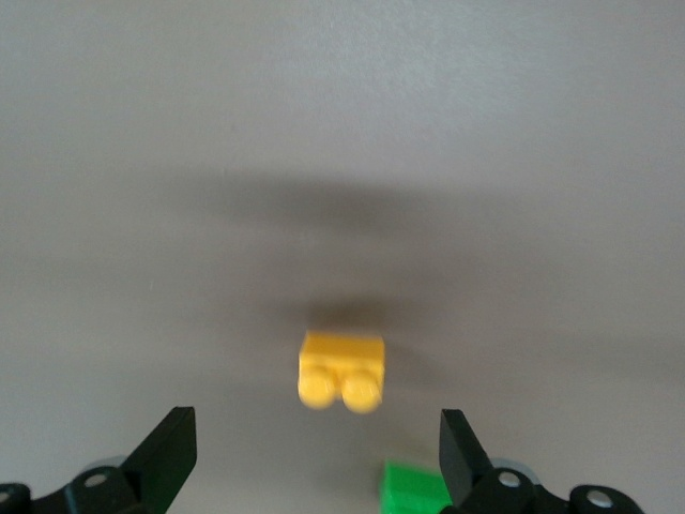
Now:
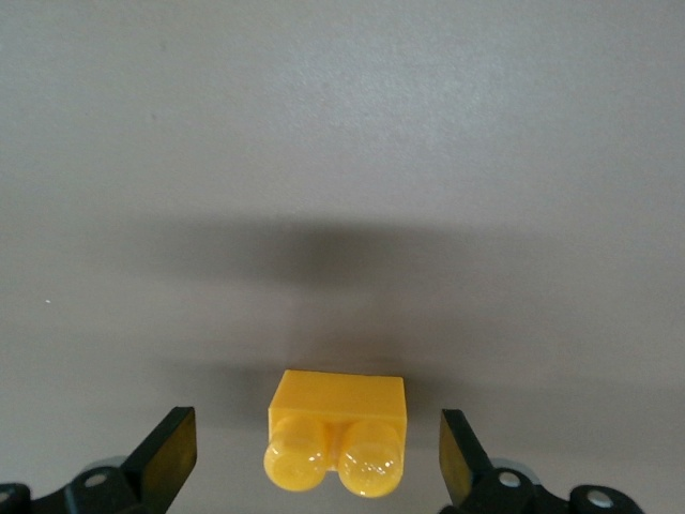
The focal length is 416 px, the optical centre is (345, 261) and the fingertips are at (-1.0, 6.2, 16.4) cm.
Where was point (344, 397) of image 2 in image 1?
[346, 354]
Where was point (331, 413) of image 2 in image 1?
[338, 363]
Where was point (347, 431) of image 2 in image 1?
[348, 374]
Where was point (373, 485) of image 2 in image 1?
[364, 406]
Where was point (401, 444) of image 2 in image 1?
[381, 383]
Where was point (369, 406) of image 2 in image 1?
[362, 360]
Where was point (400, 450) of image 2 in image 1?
[381, 386]
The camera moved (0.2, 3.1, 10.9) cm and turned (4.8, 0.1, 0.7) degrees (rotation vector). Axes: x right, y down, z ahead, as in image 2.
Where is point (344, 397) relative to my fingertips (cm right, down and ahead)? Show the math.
In image 1: (346, 354)
Lens distortion: small
Without the rotation = (346, 354) rotated by (-4.8, -0.1, -0.7) degrees = (347, 391)
Shift in y = 391 − 397 = -6 px, too small to triangulate
Depth ≈ 20.0 cm
Right of the camera = (x − centre x) × depth / focal length = (344 − 345) × 20.0 / 416 = 0.0 cm
Down from the camera = (y − centre y) × depth / focal length = (397 − 261) × 20.0 / 416 = 6.5 cm
From the fingertips = (right, down, depth) − fingertips = (0.0, 6.5, 20.0) − (-1.0, 6.2, 16.4) = (1.0, 0.3, 3.6) cm
Is that point where the fingertips would close? no
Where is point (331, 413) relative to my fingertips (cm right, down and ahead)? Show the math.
In image 1: (338, 363)
Lens distortion: small, but the point shifts too little to triangulate reliably
Depth ≈ 18.9 cm
Right of the camera = (x − centre x) × depth / focal length = (331 − 345) × 18.9 / 416 = -0.6 cm
Down from the camera = (y − centre y) × depth / focal length = (413 − 261) × 18.9 / 416 = 6.9 cm
From the fingertips = (right, down, depth) − fingertips = (-0.6, 6.9, 18.9) − (-1.0, 6.2, 16.4) = (0.4, 0.7, 2.5) cm
Is that point where the fingertips would close? no
